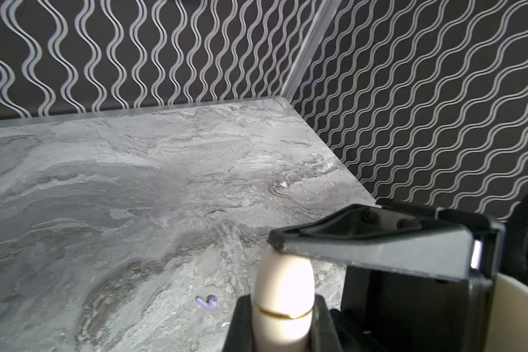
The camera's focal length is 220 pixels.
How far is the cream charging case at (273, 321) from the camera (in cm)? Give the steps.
Actual size: about 1.9 cm
Opposite edges: (252, 321), (310, 322)
Size in the image = sqrt((310 - 252)^2 + (322 - 321)^2) = 58 px
Depth = focal length * actual size / size in the image = 220 * 1.9 / 58 = 7.2 cm
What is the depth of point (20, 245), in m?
0.299
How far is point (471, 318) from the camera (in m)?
0.093
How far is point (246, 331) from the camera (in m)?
0.068
